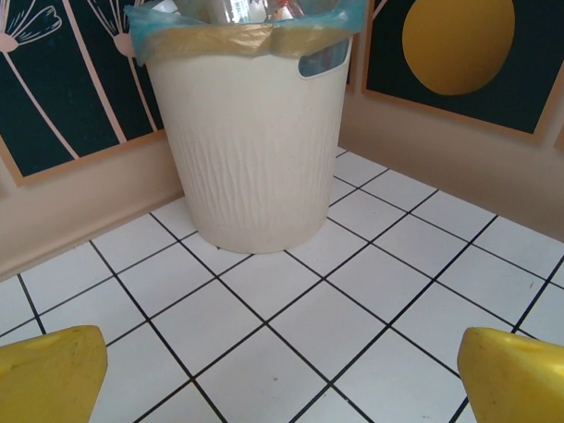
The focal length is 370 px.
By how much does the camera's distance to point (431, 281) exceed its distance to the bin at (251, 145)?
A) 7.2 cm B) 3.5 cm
A)
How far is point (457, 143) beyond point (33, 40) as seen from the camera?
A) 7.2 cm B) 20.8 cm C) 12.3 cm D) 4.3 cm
B)
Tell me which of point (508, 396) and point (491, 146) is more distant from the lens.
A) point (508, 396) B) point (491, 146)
B)
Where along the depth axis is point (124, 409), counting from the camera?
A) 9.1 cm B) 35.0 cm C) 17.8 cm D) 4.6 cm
B)
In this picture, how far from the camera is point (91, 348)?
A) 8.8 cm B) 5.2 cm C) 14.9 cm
A)
